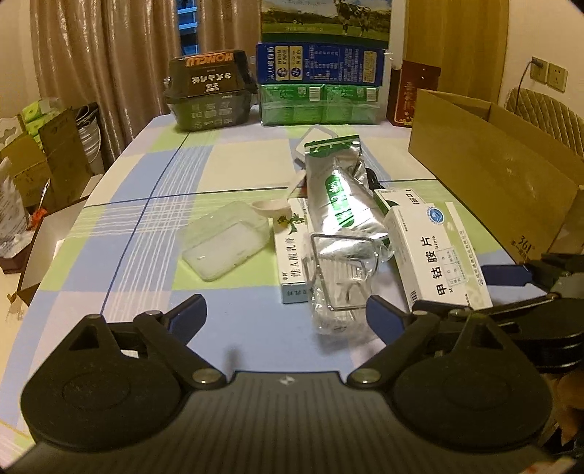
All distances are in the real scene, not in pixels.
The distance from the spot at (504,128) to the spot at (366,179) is 37.0 cm.
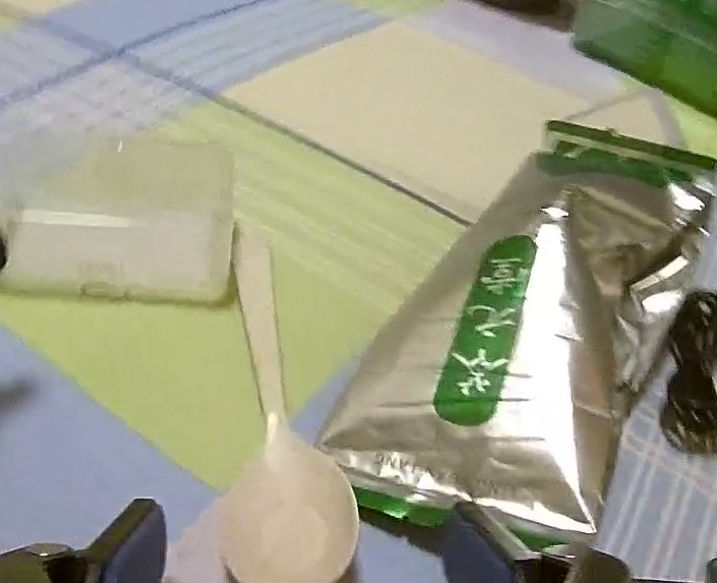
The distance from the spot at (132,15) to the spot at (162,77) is 8.6 cm.
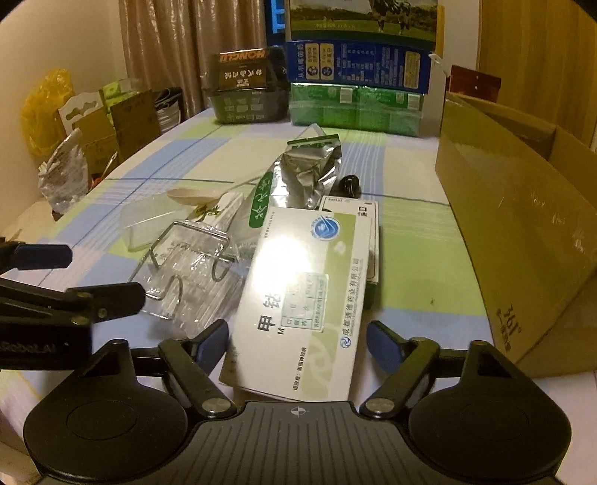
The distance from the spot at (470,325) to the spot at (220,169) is 37.8 cm.
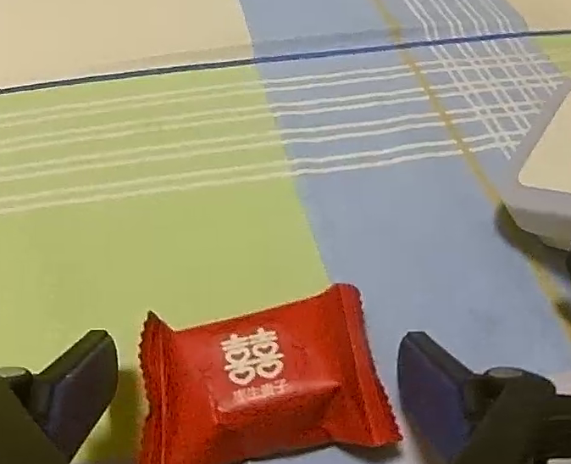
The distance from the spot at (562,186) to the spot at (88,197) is 15.9 cm.
